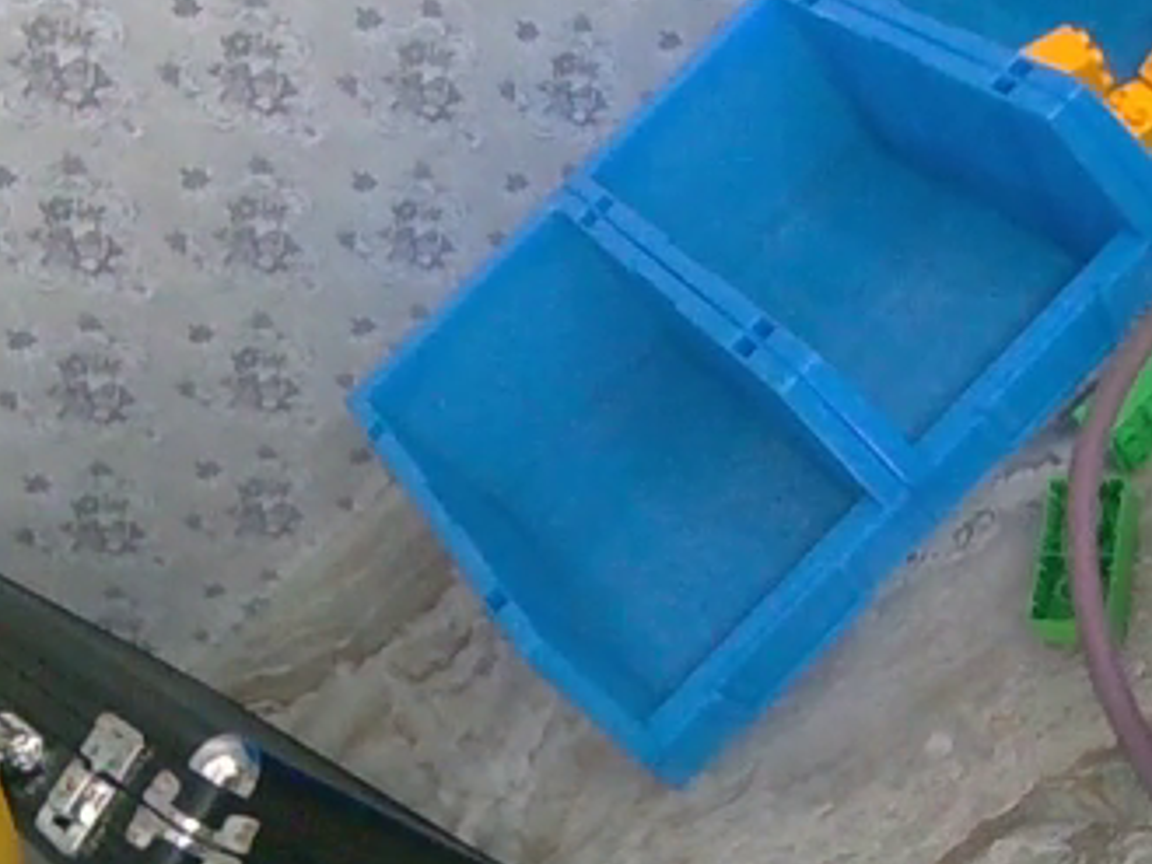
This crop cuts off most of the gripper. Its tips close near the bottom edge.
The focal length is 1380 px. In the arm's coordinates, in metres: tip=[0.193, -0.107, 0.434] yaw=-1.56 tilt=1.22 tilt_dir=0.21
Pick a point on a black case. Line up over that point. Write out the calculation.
Black case: at (239, 855)
Spot straight below the gripper: below the image
Offset right in the image ≈ -0.291 m
Offset up in the image ≈ 0.122 m
Image right, in the arm's axes = (cos(yaw), sin(yaw)) = (cos(-1.56), sin(-1.56)) = (0.011, -1.000)
Image up, in the arm's axes = (-sin(yaw), cos(yaw)) = (1.000, 0.011)
Move = offset right * image right + offset up * image up = -0.291 * (0.011, -1.000) + 0.122 * (1.000, 0.011) = (0.119, 0.292) m
New position = tip + move = (0.193, -0.107) + (0.119, 0.292) = (0.312, 0.185) m
Length of the move = sqrt(0.119^2 + 0.292^2) = 0.315 m
Lined up before the move (within 0.02 m)? 0.315 >= 0.02, so no
